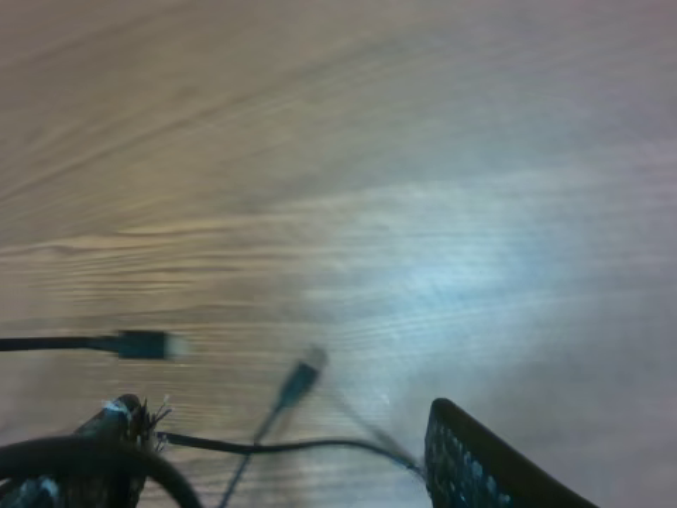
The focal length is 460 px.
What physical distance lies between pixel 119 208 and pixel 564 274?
0.347 meters

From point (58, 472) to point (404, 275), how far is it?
26.4 cm

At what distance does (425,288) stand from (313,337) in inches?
3.28

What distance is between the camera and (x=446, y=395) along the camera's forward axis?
29.1 centimetres

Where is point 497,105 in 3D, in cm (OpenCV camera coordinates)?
(10.3, -9.8, 31.1)

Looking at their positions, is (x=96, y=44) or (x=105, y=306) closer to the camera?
(x=105, y=306)

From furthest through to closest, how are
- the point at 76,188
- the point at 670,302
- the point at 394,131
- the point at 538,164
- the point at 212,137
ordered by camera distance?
1. the point at 76,188
2. the point at 212,137
3. the point at 394,131
4. the point at 538,164
5. the point at 670,302

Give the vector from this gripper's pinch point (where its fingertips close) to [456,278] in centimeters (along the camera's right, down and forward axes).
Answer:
(8.4, -1.9, 20.6)

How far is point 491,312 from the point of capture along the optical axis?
0.958 feet

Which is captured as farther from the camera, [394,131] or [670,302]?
[394,131]

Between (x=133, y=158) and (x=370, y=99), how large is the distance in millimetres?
214

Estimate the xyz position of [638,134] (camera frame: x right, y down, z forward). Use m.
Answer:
(0.176, -0.070, 0.286)

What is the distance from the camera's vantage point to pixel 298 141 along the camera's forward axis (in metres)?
0.348

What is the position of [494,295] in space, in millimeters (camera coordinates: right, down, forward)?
(95, 26, 293)

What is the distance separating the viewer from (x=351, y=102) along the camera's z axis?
0.341 metres

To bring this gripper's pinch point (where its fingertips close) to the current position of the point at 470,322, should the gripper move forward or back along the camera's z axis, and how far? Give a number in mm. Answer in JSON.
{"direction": "forward", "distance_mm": 200}

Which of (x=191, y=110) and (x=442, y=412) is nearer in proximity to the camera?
(x=442, y=412)

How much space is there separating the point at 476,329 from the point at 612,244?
3.60 inches

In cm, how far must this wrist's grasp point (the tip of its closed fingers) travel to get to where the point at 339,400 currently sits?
22.4

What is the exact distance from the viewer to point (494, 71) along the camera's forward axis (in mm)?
315

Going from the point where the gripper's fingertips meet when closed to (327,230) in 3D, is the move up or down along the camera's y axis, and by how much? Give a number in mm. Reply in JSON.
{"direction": "up", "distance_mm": 51}

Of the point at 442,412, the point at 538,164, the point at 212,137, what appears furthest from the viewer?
the point at 212,137

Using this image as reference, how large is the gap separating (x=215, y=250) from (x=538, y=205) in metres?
0.229

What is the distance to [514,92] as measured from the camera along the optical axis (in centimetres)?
30.9

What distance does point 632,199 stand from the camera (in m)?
0.281

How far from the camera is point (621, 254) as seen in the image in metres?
0.278

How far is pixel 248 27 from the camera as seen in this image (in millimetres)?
379
